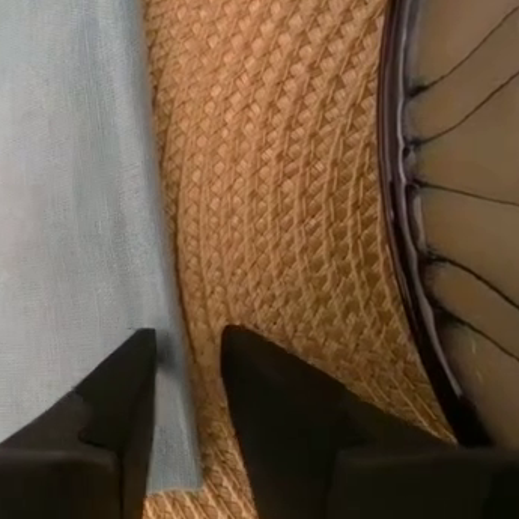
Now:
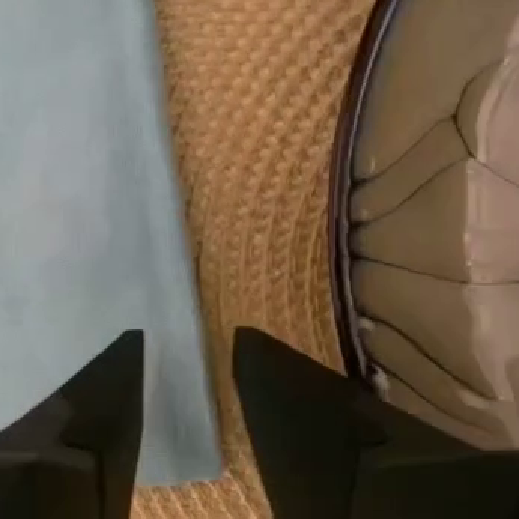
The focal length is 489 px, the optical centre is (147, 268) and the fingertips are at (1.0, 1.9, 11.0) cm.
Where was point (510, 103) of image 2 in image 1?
out of view
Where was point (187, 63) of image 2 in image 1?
out of view
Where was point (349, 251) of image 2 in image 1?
[408, 178]
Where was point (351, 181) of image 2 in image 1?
[406, 88]
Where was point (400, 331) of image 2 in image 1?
[479, 275]
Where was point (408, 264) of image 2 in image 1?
[481, 190]
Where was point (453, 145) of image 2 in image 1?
out of view
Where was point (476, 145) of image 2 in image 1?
out of view
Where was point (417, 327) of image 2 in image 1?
[500, 268]
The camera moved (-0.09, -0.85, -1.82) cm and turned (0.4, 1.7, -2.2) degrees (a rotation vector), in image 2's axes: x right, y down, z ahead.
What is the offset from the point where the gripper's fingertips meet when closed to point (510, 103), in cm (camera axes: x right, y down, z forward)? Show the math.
Same point in image 1: out of view, so can't triangulate
Depth ≈ 9.2 cm
Right of the camera ≈ 7.0 cm
Down from the camera ≈ -3.2 cm
From the fingertips = (right, down, depth) − fingertips = (7.0, -3.2, 9.2) − (1.0, 1.9, 11.0) = (6.0, -5.1, -1.8) cm
Between the fingers? no
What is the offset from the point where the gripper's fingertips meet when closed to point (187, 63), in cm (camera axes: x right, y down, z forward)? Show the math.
Same point in image 1: out of view, so can't triangulate
Depth ≈ 13.3 cm
Right of the camera = (x − centre x) × depth / focal length = (187 − 147) × 13.3 / 489 = 1.1 cm
Down from the camera = (y − centre y) × depth / focal length = (63 − 268) × 13.3 / 489 = -5.6 cm
From the fingertips = (right, down, depth) − fingertips = (1.1, -5.6, 13.3) − (1.0, 1.9, 11.0) = (0.1, -7.5, 2.3) cm
Between the fingers? no
